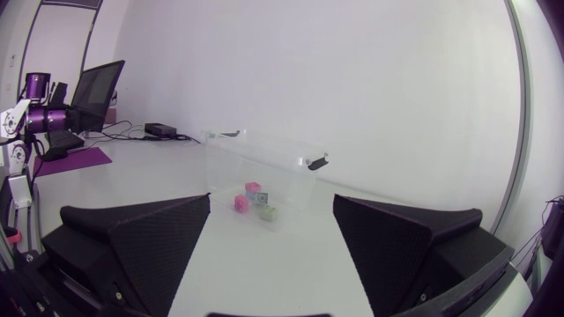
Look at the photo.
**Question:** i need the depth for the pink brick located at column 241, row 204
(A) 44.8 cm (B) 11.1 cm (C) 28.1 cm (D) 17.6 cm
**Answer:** A

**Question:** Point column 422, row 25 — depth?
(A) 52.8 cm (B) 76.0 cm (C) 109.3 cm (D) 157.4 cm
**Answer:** A

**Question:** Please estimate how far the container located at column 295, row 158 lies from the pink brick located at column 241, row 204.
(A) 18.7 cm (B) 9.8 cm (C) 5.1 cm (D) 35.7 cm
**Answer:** A

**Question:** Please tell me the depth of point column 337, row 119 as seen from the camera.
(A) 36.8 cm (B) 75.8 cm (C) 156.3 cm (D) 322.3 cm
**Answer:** B

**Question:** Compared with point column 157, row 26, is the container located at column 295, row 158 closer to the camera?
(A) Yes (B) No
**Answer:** A

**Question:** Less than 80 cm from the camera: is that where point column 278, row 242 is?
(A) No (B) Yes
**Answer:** B

